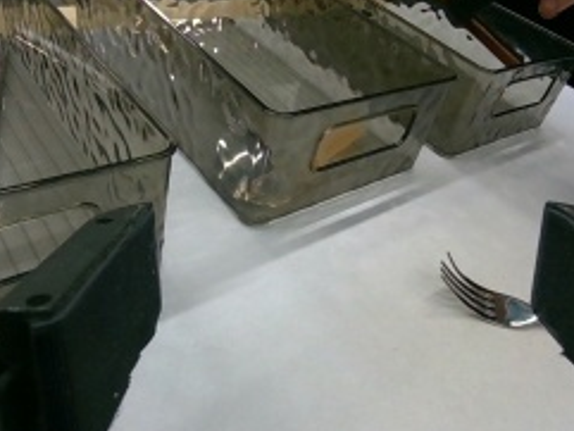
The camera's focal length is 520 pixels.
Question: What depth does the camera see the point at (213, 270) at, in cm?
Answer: Roughly 26.7 cm.

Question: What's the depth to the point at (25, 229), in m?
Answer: About 0.260 m.

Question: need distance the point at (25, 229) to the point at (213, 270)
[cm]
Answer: Best guess: 9.4 cm.

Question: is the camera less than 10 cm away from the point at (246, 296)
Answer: no

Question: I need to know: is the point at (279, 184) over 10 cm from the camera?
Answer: yes

